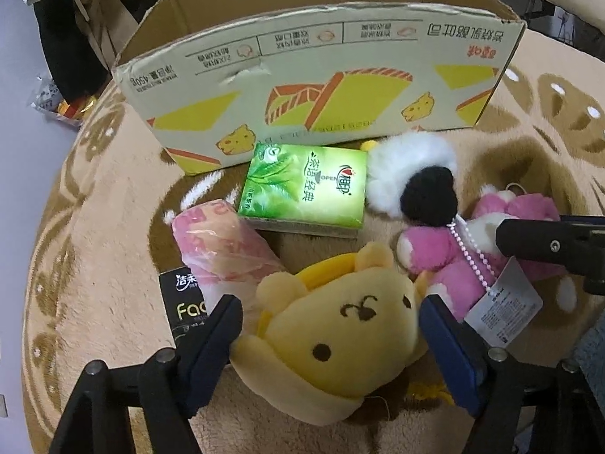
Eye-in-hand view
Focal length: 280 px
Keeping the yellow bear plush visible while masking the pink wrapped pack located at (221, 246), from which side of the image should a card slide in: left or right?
left
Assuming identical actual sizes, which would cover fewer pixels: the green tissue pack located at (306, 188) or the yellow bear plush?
the green tissue pack
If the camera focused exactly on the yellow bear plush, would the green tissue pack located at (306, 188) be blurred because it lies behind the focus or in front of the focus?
behind the focus
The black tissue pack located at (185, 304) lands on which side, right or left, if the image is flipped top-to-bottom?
left
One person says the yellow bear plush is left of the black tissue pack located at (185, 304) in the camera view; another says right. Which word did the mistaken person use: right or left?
left
